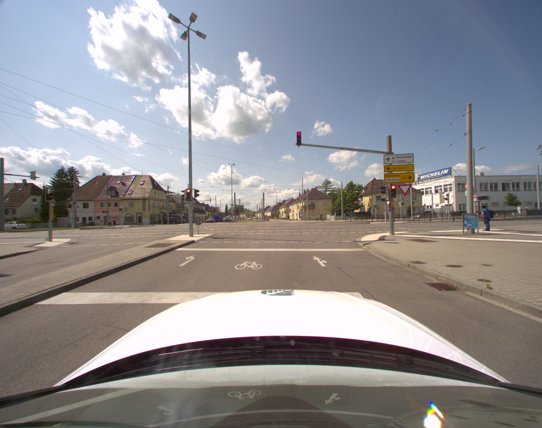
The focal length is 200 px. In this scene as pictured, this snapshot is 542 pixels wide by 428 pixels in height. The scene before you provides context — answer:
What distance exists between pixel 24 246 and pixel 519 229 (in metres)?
30.9

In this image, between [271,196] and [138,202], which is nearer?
[271,196]

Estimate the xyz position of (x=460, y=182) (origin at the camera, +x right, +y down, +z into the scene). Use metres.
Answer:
(46.28, -7.35, 50.63)

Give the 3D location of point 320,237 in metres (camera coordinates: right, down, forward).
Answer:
(2.90, 1.52, 12.87)

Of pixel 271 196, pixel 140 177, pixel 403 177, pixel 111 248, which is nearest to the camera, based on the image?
pixel 111 248

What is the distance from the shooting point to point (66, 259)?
7276 mm

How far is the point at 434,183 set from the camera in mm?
56800

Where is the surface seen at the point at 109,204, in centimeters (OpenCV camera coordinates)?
(-3899, -182, 4794)

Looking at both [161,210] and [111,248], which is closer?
[111,248]

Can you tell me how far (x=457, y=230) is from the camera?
14.6 metres

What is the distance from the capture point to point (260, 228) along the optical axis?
62.8 feet

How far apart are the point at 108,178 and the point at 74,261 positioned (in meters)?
59.3

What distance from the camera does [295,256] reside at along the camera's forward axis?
23.8ft

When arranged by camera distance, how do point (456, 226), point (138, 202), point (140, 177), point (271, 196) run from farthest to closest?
point (140, 177)
point (138, 202)
point (271, 196)
point (456, 226)

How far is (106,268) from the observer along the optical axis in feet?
17.3

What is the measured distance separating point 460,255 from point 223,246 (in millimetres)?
8835

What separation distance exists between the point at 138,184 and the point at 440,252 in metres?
60.4

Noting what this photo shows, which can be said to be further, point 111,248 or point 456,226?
point 456,226

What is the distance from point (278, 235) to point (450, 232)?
37.1ft

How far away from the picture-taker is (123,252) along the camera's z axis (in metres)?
7.47

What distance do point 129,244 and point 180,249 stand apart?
4.01m

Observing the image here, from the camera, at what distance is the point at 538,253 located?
6.31m

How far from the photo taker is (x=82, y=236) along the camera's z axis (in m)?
16.3
